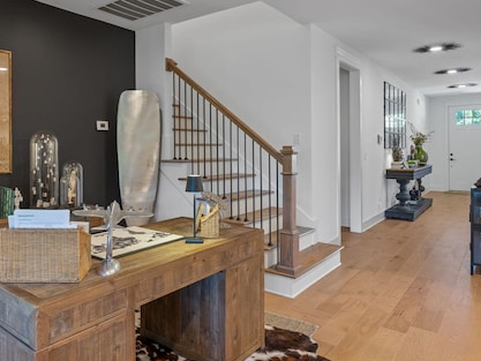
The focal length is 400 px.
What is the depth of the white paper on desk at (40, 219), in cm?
150.9
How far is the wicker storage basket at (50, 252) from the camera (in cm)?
148.3
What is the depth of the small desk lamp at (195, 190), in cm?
221.3
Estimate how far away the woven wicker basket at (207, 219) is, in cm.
220.5
